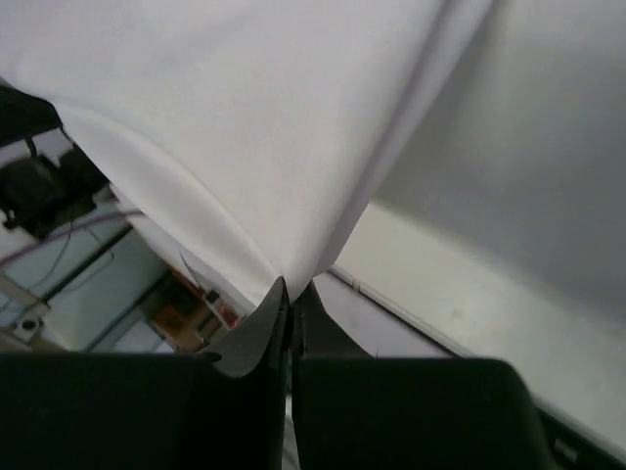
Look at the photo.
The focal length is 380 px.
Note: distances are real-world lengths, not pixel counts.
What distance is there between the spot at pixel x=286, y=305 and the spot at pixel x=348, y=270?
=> roughly 198 mm
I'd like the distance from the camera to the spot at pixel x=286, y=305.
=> roughly 110 mm
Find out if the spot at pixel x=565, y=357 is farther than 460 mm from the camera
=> nope
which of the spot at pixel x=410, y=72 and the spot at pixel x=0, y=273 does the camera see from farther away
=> the spot at pixel x=0, y=273
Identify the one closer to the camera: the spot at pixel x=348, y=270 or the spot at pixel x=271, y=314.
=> the spot at pixel x=271, y=314
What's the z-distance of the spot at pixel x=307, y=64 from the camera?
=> roughly 137 mm
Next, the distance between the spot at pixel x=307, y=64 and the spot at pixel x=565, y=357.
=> roughly 195 mm
